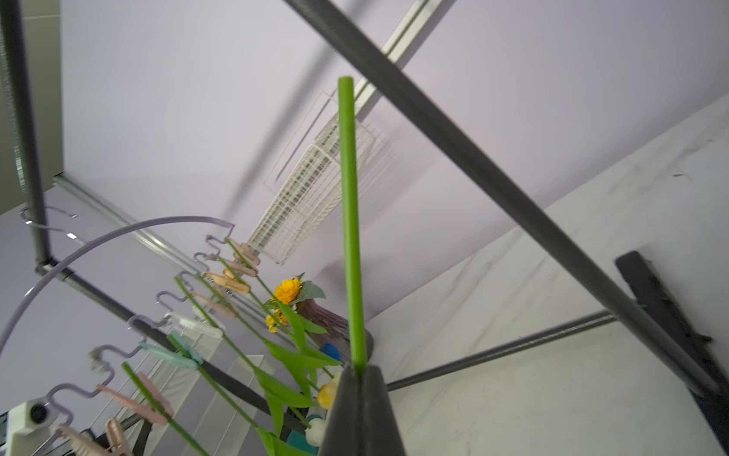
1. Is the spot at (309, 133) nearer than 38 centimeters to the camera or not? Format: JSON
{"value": false}
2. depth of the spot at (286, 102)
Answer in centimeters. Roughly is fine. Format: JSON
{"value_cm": 56}
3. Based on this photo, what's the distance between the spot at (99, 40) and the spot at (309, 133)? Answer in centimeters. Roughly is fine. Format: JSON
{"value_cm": 48}
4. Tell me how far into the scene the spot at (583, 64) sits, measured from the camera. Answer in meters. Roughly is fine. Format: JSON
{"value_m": 0.43}
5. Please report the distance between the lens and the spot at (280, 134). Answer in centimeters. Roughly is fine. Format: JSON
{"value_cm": 61}
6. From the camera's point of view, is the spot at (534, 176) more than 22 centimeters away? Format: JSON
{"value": true}
